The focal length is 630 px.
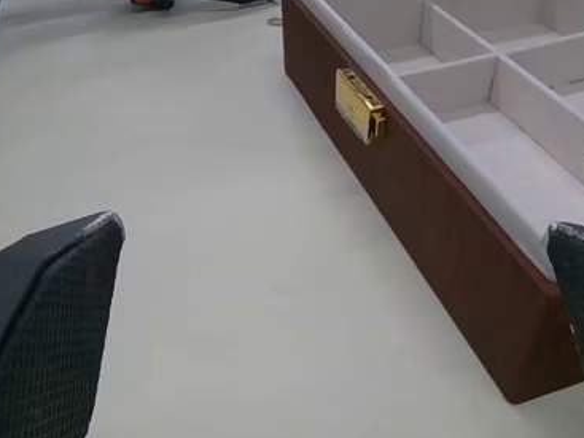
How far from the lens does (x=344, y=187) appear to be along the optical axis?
269mm

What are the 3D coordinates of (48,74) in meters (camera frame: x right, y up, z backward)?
(-0.142, 0.084, -0.356)

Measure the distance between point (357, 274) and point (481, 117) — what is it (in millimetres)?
113

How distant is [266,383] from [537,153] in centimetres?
15.7

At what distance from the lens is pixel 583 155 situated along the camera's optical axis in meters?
0.25

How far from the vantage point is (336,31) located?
26.2cm

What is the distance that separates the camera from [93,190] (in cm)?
27.4

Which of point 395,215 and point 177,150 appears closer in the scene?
point 395,215

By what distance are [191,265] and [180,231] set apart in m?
0.02

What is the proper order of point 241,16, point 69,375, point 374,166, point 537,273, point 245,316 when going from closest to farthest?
1. point 69,375
2. point 537,273
3. point 245,316
4. point 374,166
5. point 241,16

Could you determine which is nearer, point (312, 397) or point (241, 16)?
point (312, 397)

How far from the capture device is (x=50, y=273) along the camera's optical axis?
7.3cm

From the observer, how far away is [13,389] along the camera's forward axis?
0.205ft

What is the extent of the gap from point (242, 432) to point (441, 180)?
0.10 meters

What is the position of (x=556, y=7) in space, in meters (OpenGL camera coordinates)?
(0.152, 0.122, -0.351)

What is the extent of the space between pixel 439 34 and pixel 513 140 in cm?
8.6

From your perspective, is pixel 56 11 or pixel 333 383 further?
pixel 56 11

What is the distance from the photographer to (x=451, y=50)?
0.33 m

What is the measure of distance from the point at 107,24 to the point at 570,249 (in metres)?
0.38

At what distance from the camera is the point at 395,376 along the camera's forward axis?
0.20 meters

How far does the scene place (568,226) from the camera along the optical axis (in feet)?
0.32

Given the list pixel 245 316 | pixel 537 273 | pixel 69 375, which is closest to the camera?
pixel 69 375

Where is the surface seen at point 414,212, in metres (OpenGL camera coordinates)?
(0.043, 0.002, -0.222)
